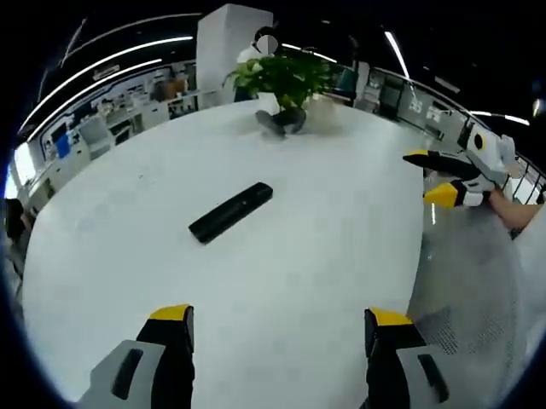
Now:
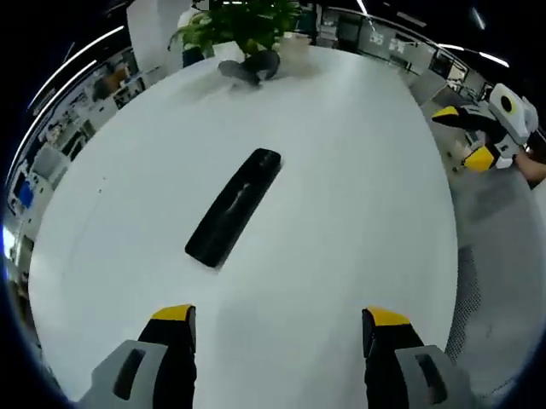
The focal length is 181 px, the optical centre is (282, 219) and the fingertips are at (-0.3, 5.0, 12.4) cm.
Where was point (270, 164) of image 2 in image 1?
[263, 195]
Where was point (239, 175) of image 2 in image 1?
[242, 195]
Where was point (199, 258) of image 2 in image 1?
[196, 236]
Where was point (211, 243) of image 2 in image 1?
[207, 229]
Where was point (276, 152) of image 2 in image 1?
[271, 189]
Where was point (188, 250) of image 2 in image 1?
[190, 228]
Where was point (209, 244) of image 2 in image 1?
[206, 229]
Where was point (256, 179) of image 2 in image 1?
[251, 200]
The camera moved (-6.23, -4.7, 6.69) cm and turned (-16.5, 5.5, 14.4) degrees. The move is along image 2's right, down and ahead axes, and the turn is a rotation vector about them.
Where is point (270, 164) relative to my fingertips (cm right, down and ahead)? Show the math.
In image 1: (263, 195)
Lens distortion: small
With the camera's turn undone = (263, 195) rotated by (16.5, -5.5, -14.4) degrees = (230, 146)
Parallax in x = 230 - 270 = -40 px
Pixels from centre = 230 - 282 = -52 px
Depth = (focal length · move right - pixels from centre · move ahead) / parallax = (181 · (-6.23) - (-52) · 6.69) / (-40) = (-1127.63 - (-347.88)) / (-40) = -779.75 / (-40) = 19.5 cm
Right of the camera ≈ -1.4 cm
Down from the camera ≈ -6.2 cm
From the fingertips = (right, down, depth) - fingertips = (-1.4, -6.2, 19.5) - (-0.3, 5.0, 12.4) = (-1.1, -11.2, 7.1) cm
If I closed now, would that point be between the fingertips? no
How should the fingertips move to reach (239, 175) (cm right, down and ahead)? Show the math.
In image 1: (242, 195)
Lens distortion: small
With the camera's turn undone = (242, 195) rotated by (16.5, -5.5, -14.4) degrees = (207, 152)
Parallax in x = 207 - 239 = -32 px
Pixels from centre = 207 - 282 = -75 px
Depth = (focal length · move right - pixels from centre · move ahead) / parallax = (181 · (-6.23) - (-75) · 6.69) / (-32) = (-1127.63 - (-501.75)) / (-32) = -625.88 / (-32) = 19.6 cm
Right of the camera ≈ -4.8 cm
Down from the camera ≈ -4.9 cm
From the fingertips = (right, down, depth) - fingertips = (-4.8, -4.9, 19.6) - (-0.3, 5.0, 12.4) = (-4.5, -9.9, 7.2) cm
If I closed now, would that point be between the fingertips? no
